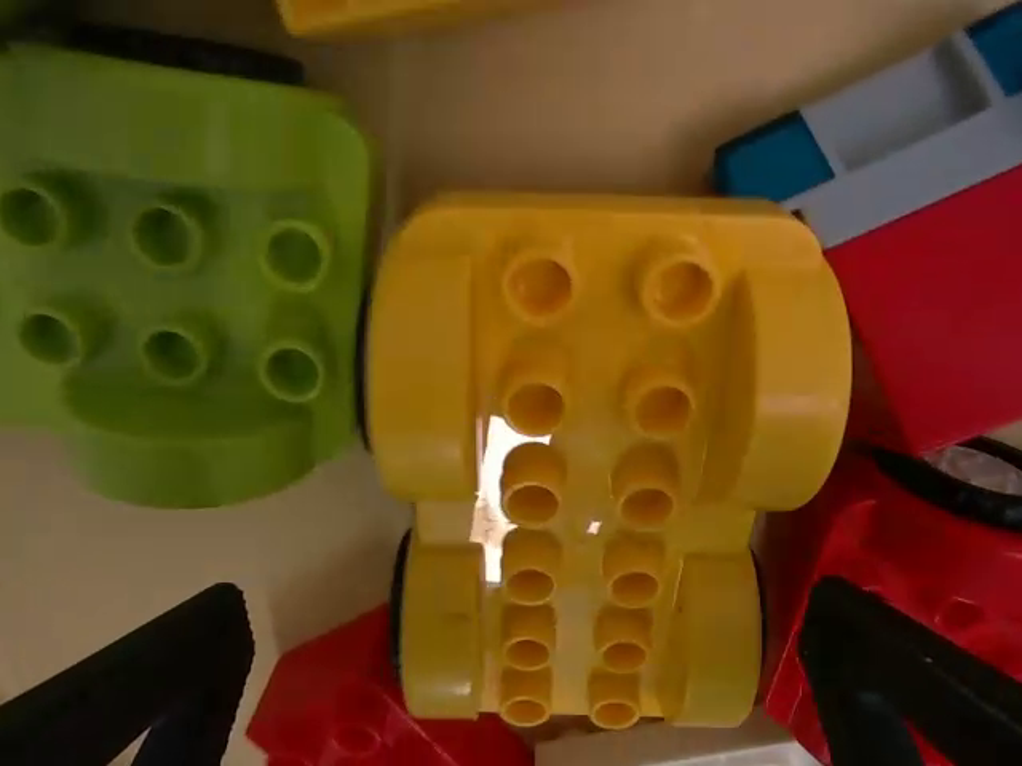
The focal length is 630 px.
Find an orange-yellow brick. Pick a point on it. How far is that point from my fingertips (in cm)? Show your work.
Where the fingertips would meet: pixel (527, 615), depth ≈ 9.5 cm
Orange-yellow brick: pixel (658, 334), depth ≈ 8.1 cm
Forward = object depth − fingertip depth = 8.1 − 9.5 = -1.4 cm
Right of the fingertips ≈ 1.7 cm
Down from the fingertips ≈ -4.2 cm
Total distance = √(forward² + right² + down²) = √((-1.4)² + 1.7² + (-4.2)²) = 4.7 cm
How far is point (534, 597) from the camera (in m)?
0.099
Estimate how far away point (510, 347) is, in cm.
8.1
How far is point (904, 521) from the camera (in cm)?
9.9
